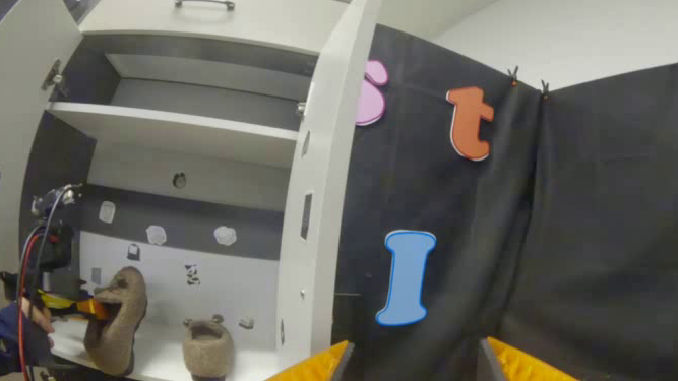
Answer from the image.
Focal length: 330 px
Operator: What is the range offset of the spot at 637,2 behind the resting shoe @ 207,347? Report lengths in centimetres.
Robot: approx. 40.9 cm
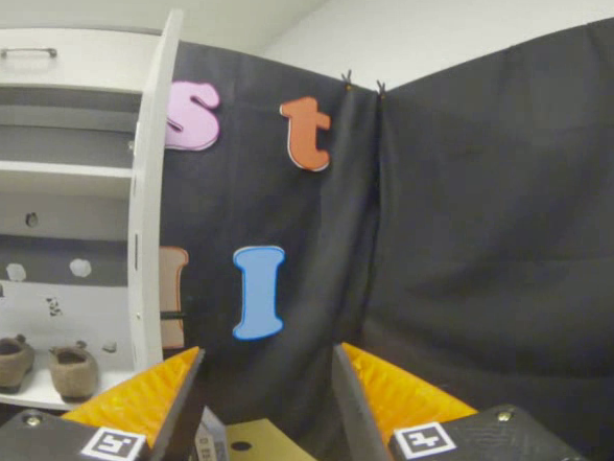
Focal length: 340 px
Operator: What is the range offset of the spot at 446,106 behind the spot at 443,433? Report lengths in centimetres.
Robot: approx. 98.2 cm
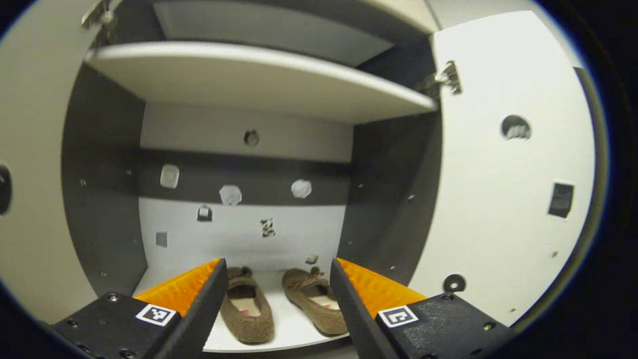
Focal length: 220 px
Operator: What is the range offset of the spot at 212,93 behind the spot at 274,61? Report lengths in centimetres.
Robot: approx. 10.3 cm
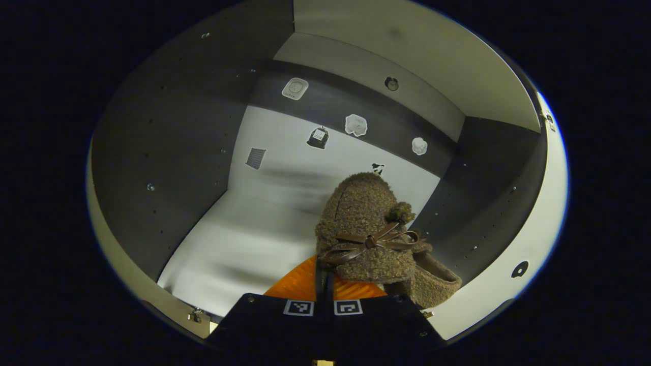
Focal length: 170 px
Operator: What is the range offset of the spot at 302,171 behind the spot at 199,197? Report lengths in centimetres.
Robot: approx. 12.3 cm
